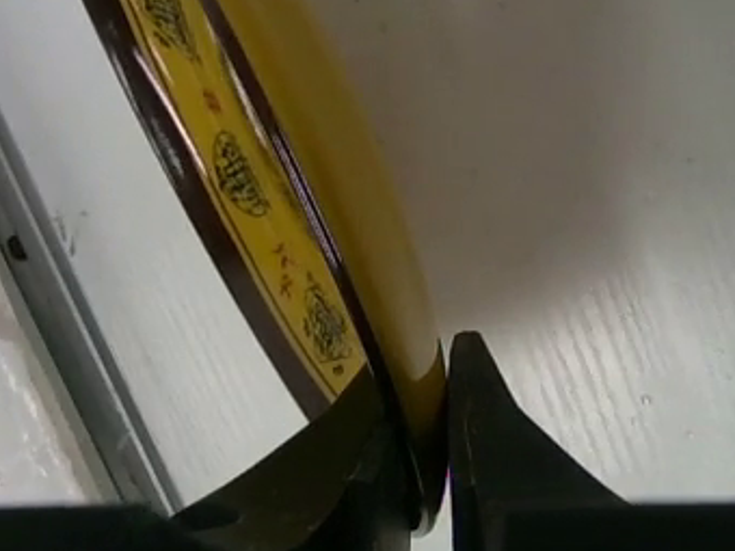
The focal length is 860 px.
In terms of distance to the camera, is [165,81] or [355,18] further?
[355,18]

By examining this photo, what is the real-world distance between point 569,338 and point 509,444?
0.343 ft

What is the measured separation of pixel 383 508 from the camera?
7.7cm

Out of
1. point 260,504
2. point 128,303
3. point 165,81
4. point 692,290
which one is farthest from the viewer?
point 128,303

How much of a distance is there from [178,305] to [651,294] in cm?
13.3

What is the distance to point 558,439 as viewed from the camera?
20.4cm

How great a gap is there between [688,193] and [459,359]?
2.85 inches

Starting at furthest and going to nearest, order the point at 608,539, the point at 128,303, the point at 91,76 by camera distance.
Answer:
the point at 128,303, the point at 91,76, the point at 608,539

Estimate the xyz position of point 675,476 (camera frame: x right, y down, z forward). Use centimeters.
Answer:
(7.1, 4.6, 19.2)

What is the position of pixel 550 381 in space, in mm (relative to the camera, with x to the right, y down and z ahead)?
(43, 25, 199)

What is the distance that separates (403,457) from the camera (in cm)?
10.0

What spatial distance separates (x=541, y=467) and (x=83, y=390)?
223mm

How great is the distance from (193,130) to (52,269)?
134mm

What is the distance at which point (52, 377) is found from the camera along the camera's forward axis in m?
0.286

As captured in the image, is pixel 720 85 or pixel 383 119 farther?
pixel 383 119

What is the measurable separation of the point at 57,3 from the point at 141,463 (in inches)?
5.48

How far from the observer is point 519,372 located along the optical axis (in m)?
0.202

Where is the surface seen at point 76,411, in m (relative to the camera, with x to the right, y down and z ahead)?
(-0.092, 0.043, 0.287)

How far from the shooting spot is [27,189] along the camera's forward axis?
0.858 feet

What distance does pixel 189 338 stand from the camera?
25.0 cm

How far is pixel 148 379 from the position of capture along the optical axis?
0.866ft

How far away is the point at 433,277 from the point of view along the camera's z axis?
0.205m

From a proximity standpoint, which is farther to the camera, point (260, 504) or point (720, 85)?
point (720, 85)
